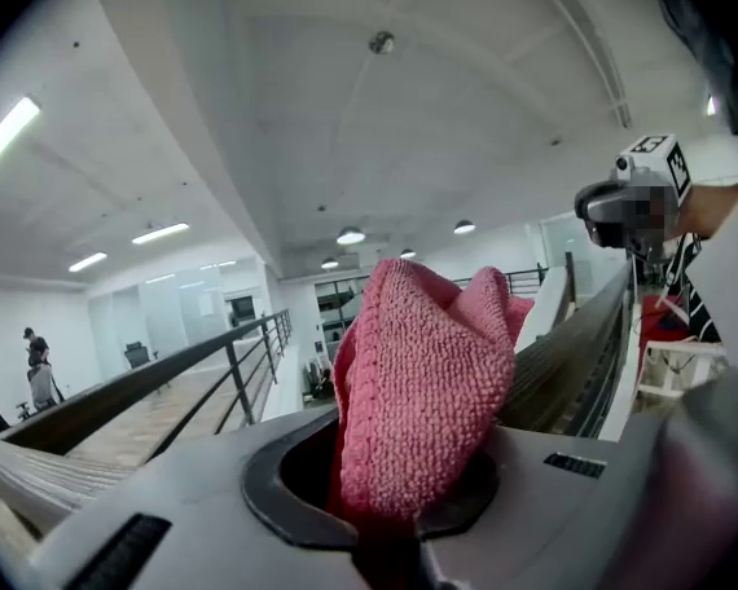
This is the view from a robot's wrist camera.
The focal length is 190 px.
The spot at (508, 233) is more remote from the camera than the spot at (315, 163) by one hundred eighty-two centimetres.
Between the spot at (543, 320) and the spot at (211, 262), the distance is seven hundred six centimetres.
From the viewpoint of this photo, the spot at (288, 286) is seven hundred forty-one centimetres away.
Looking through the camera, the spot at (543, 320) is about two hundred eighty-nine centimetres away.
